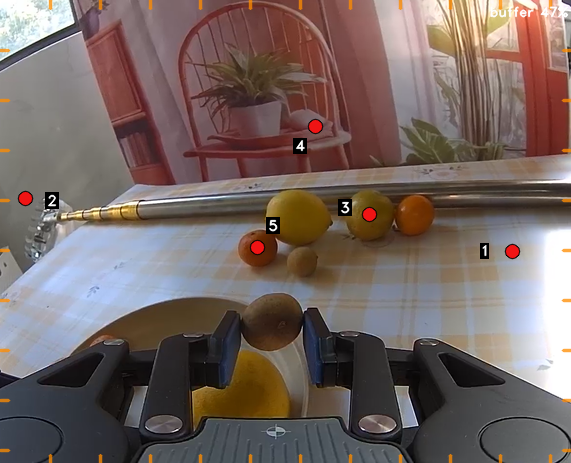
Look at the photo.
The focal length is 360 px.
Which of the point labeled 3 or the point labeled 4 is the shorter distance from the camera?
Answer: The point labeled 3.
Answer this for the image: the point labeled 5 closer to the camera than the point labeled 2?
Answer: Yes.
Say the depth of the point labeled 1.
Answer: Approx. 27.7cm.
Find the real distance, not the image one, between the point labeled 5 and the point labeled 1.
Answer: Approx. 23.6cm.
